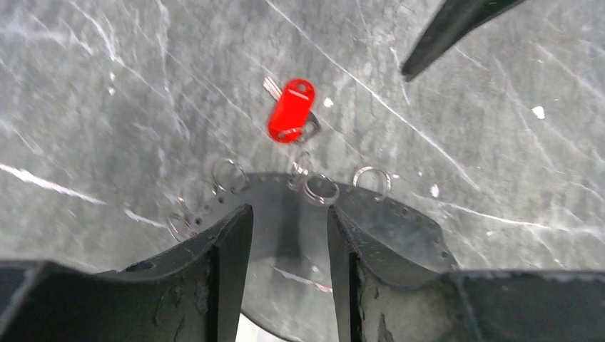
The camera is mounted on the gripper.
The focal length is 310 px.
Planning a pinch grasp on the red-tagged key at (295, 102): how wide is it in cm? approximately 2.2 centimeters
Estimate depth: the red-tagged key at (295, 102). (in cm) approximately 20.8 centimeters
